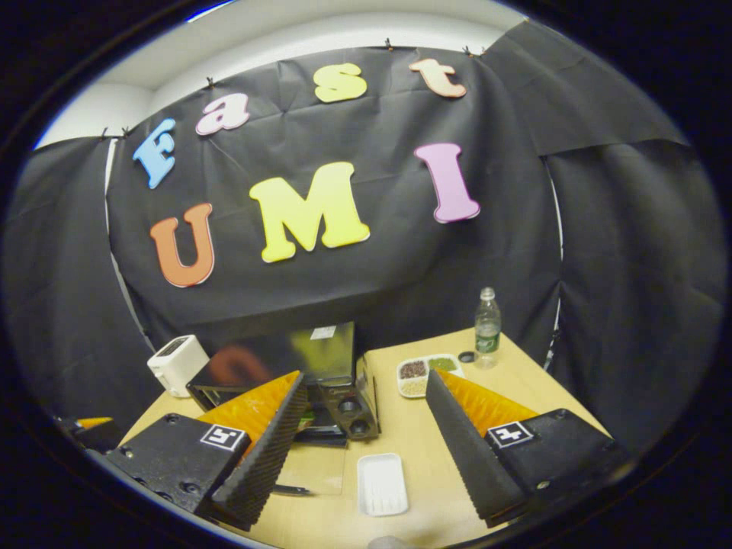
So which is further, the oven seen at (327, 374) or the spot at (434, 314)? Tell me briefly. The spot at (434, 314), by depth.
Let me know whether the spot at (217, 171) is farther from the camera than 1000 millimetres. True or false? False.
I need to know if the spot at (479, 309) is closer than 900 millimetres to the camera. True or false? True.
